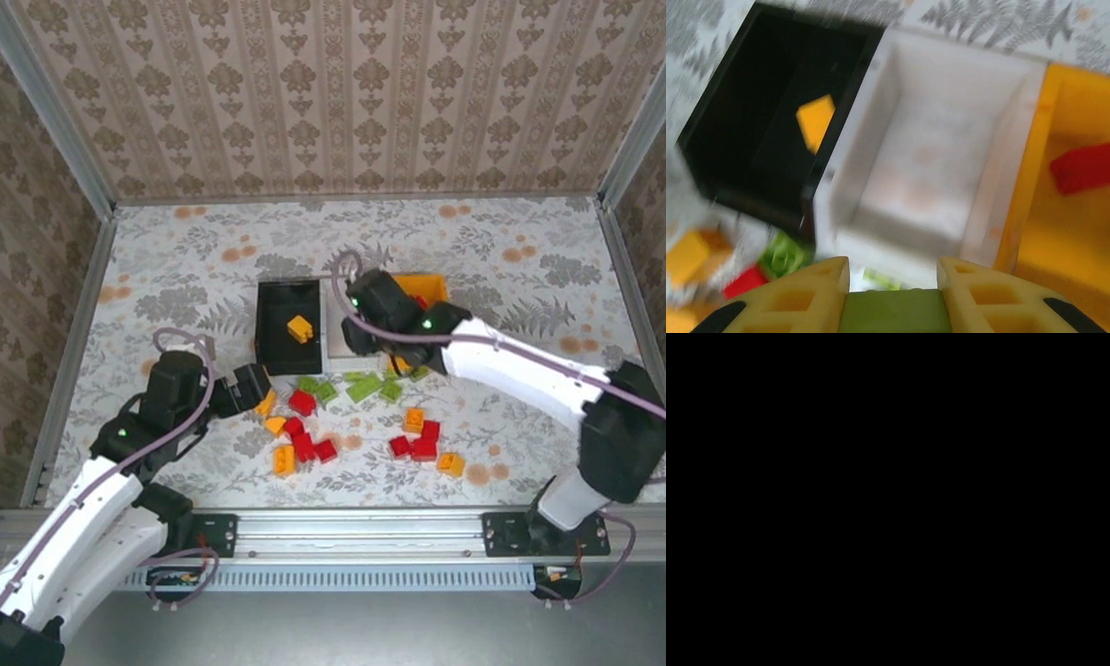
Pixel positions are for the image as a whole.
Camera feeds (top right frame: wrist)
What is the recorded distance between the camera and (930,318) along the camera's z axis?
70 mm

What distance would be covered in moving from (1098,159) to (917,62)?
0.161 metres

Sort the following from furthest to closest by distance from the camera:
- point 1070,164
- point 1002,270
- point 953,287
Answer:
1. point 1070,164
2. point 1002,270
3. point 953,287

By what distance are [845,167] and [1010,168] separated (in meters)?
0.109

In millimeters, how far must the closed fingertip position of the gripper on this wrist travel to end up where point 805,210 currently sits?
117

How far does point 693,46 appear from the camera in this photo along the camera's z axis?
1.077 ft

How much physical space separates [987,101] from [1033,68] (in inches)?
2.02

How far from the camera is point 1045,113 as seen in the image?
6.93 inches

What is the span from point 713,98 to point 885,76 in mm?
137

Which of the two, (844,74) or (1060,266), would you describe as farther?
(844,74)

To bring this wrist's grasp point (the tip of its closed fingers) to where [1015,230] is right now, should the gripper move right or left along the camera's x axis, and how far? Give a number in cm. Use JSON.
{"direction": "right", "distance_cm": 7.3}

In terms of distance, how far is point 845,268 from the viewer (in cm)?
8.2

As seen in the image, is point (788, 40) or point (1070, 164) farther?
point (788, 40)

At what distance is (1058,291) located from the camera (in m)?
0.216

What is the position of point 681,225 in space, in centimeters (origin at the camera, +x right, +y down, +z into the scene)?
(-21.1, 6.0, 27.1)

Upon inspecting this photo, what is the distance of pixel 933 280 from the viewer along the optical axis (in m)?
0.194

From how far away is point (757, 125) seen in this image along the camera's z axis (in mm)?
268

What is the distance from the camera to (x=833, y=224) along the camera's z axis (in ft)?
0.662

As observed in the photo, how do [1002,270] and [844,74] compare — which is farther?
[844,74]

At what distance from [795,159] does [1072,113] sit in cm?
24.7

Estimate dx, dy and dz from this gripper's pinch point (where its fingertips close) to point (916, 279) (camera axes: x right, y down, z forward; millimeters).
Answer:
(19, 48, 106)

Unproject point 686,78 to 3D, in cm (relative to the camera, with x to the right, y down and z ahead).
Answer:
(-24.1, -10.4, 31.7)

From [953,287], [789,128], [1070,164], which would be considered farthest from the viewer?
[789,128]

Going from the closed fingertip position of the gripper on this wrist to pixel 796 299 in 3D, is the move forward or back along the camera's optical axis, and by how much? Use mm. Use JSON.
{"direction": "back", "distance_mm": 21}

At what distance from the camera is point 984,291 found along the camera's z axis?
7.2 centimetres

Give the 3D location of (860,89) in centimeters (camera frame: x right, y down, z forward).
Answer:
(-2.2, -5.6, 19.7)

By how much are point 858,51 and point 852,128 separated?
0.286ft
